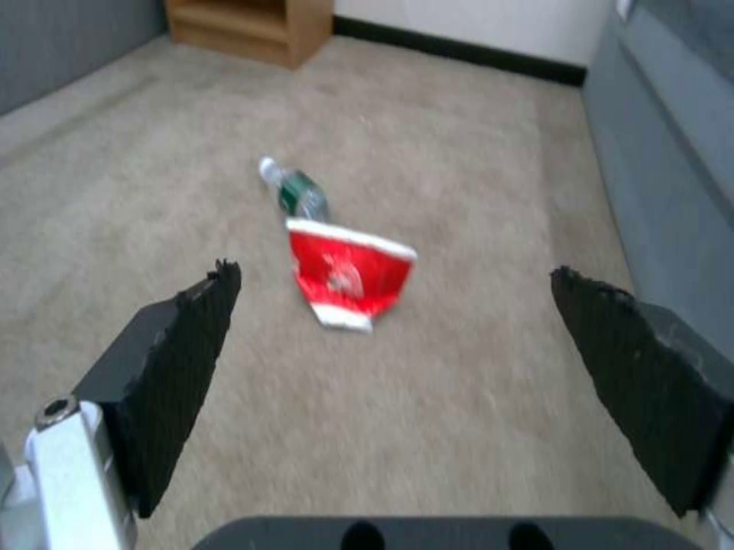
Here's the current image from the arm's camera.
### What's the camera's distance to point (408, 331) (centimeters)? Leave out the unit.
48.0

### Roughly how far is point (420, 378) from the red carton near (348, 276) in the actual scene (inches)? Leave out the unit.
5.0

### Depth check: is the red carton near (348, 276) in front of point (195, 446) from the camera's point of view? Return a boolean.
False

